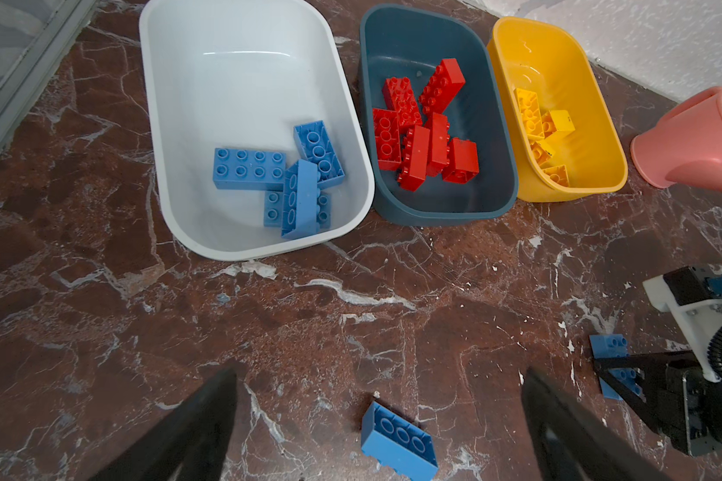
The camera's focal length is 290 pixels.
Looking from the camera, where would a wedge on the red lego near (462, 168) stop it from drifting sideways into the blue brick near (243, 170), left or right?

left

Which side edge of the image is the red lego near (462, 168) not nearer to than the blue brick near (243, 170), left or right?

left

